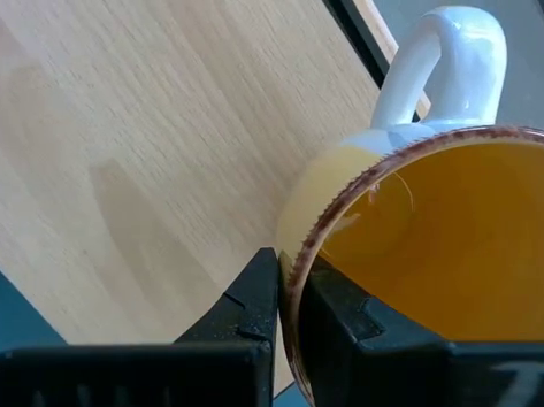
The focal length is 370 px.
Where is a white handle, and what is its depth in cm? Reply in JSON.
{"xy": [458, 33], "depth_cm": 9.9}
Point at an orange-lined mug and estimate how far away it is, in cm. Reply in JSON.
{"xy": [462, 213], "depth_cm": 13.3}
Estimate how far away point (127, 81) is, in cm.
18.0
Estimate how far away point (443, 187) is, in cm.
13.6
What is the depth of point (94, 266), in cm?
18.2
